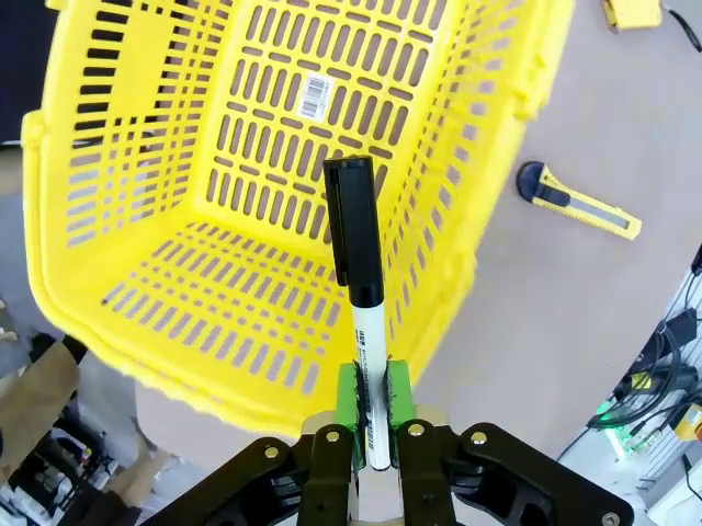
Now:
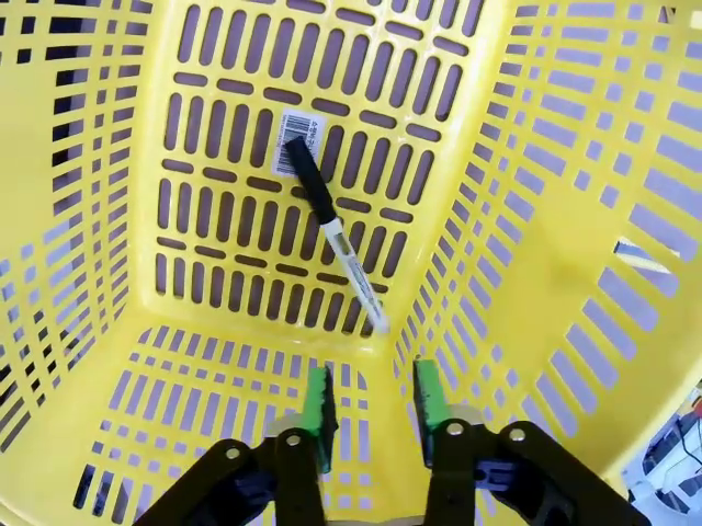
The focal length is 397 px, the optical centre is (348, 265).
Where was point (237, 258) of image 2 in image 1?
[267, 175]
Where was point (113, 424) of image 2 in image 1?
[151, 263]
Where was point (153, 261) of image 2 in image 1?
[208, 174]
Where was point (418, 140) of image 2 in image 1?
[397, 99]
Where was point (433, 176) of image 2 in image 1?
[407, 125]
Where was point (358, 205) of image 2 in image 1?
[353, 142]
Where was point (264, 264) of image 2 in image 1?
[285, 182]
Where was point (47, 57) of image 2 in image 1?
[170, 15]
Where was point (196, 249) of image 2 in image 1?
[240, 167]
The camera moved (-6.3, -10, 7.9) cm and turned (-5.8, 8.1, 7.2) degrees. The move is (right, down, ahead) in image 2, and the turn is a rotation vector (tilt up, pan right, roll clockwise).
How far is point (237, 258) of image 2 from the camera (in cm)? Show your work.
Same point in image 1: (267, 175)
Lens distortion: small
Without the rotation = (267, 175) rotated by (5.8, -8.1, -7.2) degrees = (189, 142)
Parallax in y = 142 - 258 = -116 px
Pixels from centre = 142 - 265 = -123 px
Depth = (focal length * move down - pixels from centre * move ahead) / parallax = (397 * (-10) - (-123) * 7.9) / (-116) = (-3970 - (-971.7)) / (-116) = -2998.3 / (-116) = 25.8 cm
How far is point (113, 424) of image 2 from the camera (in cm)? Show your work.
Same point in image 1: (151, 263)
Lens distortion: too large to triangulate
Depth ~ 19.1 cm
